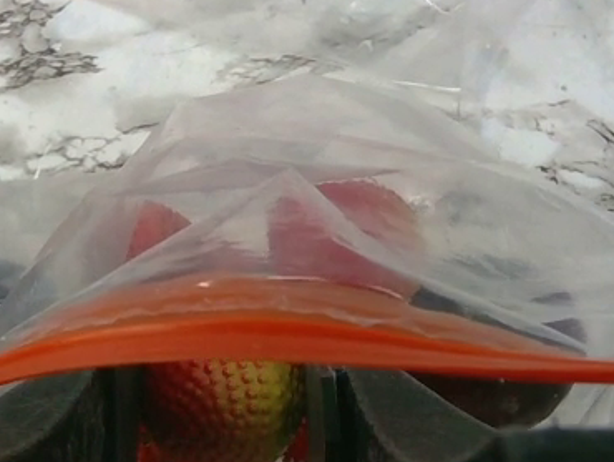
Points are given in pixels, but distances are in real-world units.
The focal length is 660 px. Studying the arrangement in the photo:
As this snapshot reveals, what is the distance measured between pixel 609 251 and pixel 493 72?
0.318 feet

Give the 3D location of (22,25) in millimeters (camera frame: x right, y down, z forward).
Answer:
(-174, -126, 386)

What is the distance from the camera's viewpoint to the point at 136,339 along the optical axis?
0.332 feet

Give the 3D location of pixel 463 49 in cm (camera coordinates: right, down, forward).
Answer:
(7.5, -8.7, 31.9)

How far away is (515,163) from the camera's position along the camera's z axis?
296 millimetres

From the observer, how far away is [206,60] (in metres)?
0.349

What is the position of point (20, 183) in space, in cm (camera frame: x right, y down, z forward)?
(-15.6, -2.6, 34.5)

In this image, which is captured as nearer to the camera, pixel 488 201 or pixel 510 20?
pixel 488 201

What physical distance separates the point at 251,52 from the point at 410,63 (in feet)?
0.275

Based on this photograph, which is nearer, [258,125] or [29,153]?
[258,125]

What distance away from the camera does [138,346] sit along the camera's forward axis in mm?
101

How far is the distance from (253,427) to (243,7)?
281 mm

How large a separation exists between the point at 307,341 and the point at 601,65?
25.4 cm

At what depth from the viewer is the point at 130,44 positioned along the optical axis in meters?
0.364

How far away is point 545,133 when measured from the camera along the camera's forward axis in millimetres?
298

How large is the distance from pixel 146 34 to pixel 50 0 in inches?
3.01

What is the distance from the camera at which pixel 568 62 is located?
306 millimetres

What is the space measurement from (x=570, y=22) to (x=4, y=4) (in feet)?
1.073

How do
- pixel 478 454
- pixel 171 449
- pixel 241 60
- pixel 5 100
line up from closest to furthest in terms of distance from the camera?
pixel 478 454, pixel 171 449, pixel 241 60, pixel 5 100

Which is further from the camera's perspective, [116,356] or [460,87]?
[460,87]

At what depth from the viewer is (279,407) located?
0.417ft

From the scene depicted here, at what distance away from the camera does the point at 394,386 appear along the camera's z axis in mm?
93

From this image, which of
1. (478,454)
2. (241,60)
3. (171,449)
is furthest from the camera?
(241,60)
